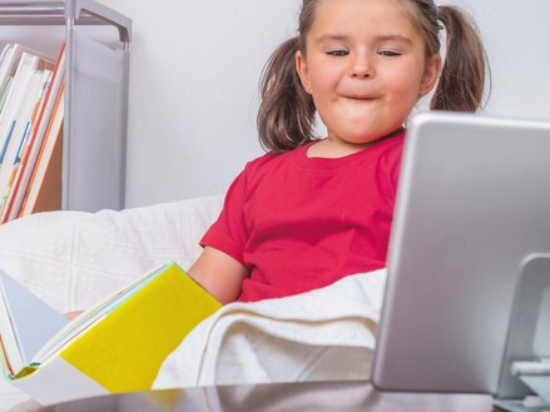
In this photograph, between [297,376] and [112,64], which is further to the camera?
[112,64]

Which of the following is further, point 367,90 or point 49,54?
point 49,54

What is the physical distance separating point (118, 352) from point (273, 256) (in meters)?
0.52

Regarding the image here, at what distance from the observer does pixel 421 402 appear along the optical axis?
662mm

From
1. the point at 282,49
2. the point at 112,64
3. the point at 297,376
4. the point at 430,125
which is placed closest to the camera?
the point at 430,125

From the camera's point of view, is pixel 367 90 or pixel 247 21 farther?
pixel 247 21

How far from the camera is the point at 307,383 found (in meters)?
0.69

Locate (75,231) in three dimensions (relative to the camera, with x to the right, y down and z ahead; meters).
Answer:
(-0.30, 0.04, 1.52)

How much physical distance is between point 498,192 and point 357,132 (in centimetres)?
81

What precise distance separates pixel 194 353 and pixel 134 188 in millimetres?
1389

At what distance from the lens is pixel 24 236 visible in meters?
1.49

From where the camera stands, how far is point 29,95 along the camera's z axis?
195 centimetres

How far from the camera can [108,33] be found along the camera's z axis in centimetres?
218

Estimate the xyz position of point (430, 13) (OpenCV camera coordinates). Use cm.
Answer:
(24, -29, 150)

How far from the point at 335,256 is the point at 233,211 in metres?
0.25

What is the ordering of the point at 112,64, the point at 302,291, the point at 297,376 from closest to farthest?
the point at 297,376 < the point at 302,291 < the point at 112,64

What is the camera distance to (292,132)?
169 centimetres

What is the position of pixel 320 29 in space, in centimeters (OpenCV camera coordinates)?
(7, -26, 147)

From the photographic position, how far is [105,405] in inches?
24.6

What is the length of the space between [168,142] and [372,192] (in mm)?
858

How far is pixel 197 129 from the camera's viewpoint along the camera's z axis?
6.99ft

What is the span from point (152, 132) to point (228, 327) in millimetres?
1383

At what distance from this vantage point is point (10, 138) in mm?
1940
